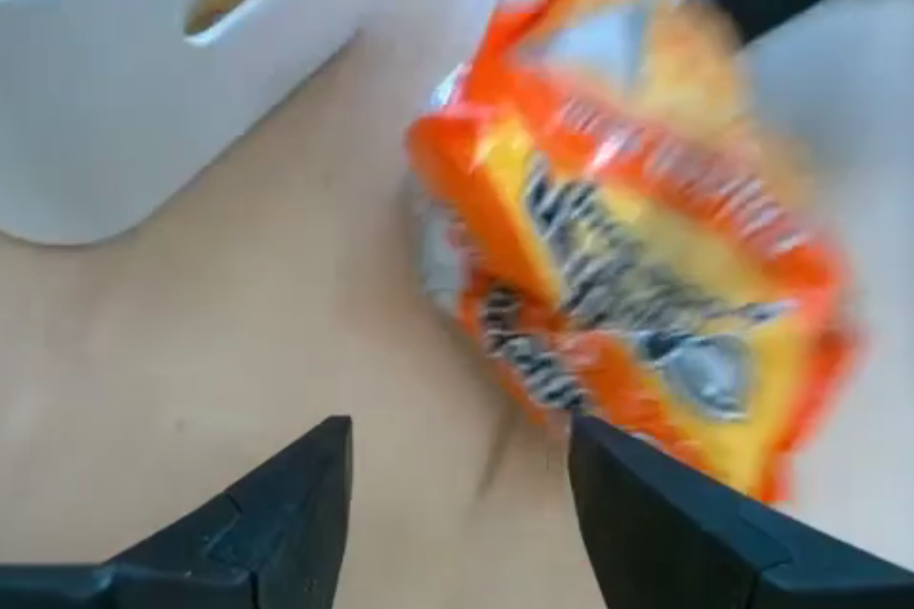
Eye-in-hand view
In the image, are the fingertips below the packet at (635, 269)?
yes
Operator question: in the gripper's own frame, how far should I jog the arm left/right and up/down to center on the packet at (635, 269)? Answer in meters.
0.042 to the right, 0.022 up
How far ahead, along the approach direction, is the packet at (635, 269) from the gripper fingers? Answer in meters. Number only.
0.038
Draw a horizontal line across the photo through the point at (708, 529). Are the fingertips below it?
no
